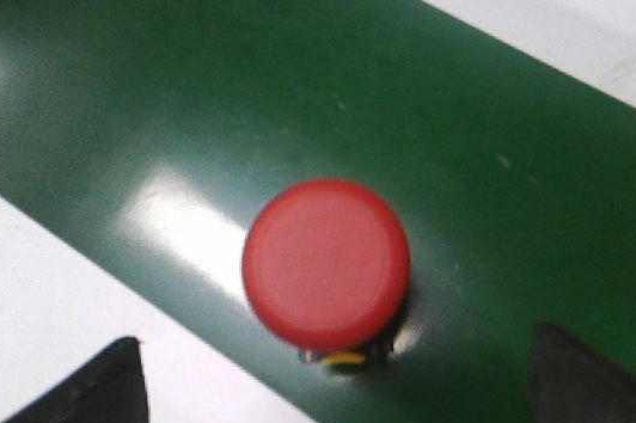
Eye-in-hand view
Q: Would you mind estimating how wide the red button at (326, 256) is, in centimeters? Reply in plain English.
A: About 4cm.
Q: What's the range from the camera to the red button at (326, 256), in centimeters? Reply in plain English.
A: It's about 14cm away.
